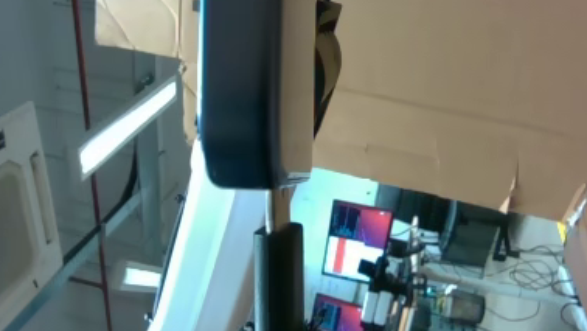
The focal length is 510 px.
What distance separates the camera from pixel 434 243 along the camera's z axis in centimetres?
357.2

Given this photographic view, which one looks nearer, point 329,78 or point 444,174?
point 329,78

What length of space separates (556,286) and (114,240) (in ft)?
10.394

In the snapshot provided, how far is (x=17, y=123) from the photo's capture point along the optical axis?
2.405m

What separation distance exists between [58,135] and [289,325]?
3.648 meters

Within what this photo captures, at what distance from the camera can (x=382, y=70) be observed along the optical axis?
773 mm

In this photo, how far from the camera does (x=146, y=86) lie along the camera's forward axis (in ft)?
12.843

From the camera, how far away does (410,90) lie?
774 millimetres

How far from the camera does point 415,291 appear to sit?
3.057 meters

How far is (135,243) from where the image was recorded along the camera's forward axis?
4293 mm

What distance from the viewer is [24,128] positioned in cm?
245.6

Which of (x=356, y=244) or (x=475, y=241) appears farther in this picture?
(x=356, y=244)

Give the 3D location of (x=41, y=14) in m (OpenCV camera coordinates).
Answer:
(-1.526, -0.912, 3.041)

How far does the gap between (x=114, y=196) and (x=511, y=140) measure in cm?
359.4

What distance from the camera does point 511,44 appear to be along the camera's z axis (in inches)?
28.27

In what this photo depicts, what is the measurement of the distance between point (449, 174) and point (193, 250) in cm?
61.0

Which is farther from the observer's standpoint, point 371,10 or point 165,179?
point 165,179

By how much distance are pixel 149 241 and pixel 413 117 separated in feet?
12.783

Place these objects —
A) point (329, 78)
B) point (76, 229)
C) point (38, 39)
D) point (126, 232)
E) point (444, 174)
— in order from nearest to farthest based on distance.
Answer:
point (329, 78) → point (444, 174) → point (38, 39) → point (76, 229) → point (126, 232)

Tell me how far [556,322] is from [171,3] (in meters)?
2.995

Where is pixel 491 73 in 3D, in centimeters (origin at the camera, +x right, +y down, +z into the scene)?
(29.2, -13.5, 73.9)

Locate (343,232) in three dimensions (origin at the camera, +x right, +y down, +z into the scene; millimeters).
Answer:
(371, 490, 3695)

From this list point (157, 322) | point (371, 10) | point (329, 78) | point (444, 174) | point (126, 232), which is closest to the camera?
point (329, 78)
